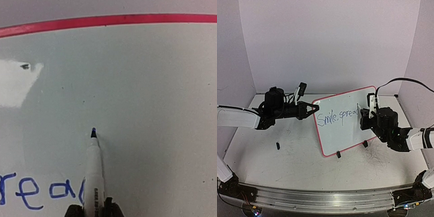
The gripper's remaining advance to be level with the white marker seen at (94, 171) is 2.1 cm.
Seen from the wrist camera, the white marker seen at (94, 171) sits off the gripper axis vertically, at 0.6 cm up.
